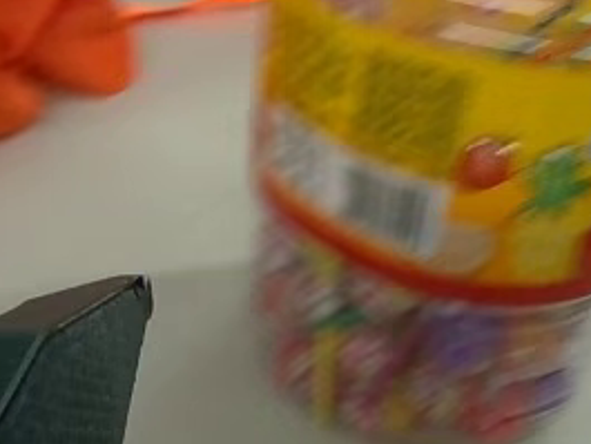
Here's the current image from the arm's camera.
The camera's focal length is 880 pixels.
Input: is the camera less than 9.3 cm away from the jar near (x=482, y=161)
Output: No.
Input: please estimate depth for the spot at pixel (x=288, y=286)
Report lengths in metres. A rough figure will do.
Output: 0.28 m from the camera.
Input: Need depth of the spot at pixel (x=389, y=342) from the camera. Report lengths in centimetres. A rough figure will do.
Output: I'd estimate 26 cm.
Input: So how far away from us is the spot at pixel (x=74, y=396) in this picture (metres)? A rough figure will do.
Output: Around 0.08 m.
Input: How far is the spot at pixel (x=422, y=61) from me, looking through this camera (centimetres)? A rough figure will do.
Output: Maybe 21 cm.
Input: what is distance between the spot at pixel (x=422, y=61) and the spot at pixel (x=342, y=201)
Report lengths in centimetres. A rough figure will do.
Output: Roughly 5 cm.
